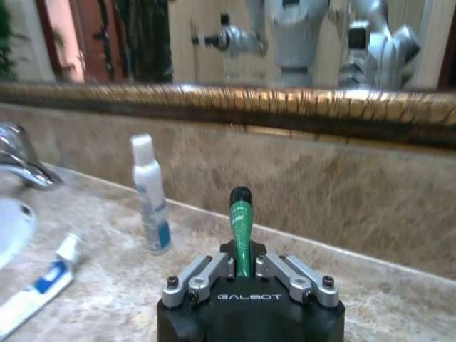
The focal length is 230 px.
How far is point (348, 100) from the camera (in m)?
0.283
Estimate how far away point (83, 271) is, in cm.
34.9
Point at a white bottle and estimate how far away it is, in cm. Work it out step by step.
Position in the image: (147, 179)
Opposite edges: (139, 196), (163, 192)
Apparent size = √((163 − 139)² + (196 − 192)²) = 24 px
Physical size ≈ 3.4 cm
Depth = focal length × physical size ÷ apparent size = 230 × 3.4 ÷ 24 = 32.6 cm
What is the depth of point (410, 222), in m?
0.300
